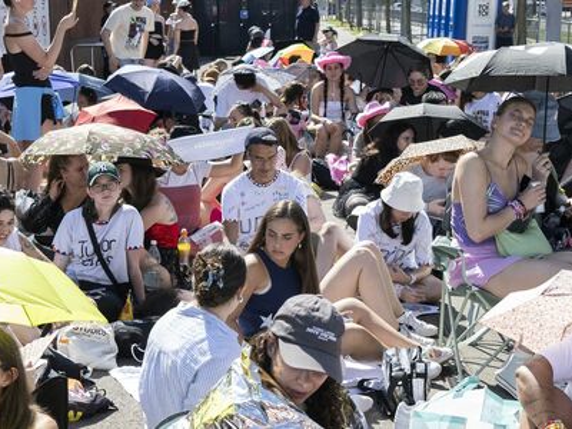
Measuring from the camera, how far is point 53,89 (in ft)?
40.3

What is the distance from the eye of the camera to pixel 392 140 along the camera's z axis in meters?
11.0

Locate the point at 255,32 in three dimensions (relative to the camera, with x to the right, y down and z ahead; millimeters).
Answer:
(-676, -4021, 27151)

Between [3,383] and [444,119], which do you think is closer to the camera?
[3,383]

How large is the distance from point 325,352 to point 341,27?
166 feet

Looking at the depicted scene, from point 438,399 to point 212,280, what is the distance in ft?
3.53

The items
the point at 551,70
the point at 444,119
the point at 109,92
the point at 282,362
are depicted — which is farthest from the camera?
the point at 109,92

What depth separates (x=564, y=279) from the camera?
4652mm

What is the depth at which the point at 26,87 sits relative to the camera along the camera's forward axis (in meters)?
11.1

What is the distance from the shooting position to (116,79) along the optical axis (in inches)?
475

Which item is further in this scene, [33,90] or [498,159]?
[33,90]

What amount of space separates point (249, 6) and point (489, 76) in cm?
2692

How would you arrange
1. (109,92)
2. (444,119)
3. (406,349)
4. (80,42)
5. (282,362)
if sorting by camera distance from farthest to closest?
(80,42) → (109,92) → (444,119) → (406,349) → (282,362)

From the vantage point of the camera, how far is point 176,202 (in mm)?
9176

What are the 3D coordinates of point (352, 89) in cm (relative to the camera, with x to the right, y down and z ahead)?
(87, -164, 1606)

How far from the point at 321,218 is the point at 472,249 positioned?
207 centimetres

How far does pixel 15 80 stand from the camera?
36.5ft

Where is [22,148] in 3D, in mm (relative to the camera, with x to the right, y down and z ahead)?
(-2367, -597, 11132)

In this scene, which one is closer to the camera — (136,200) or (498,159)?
(498,159)

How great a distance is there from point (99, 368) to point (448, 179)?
372 cm

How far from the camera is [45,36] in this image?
1849 centimetres

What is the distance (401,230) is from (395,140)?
9.90 ft

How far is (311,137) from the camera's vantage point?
49.3ft
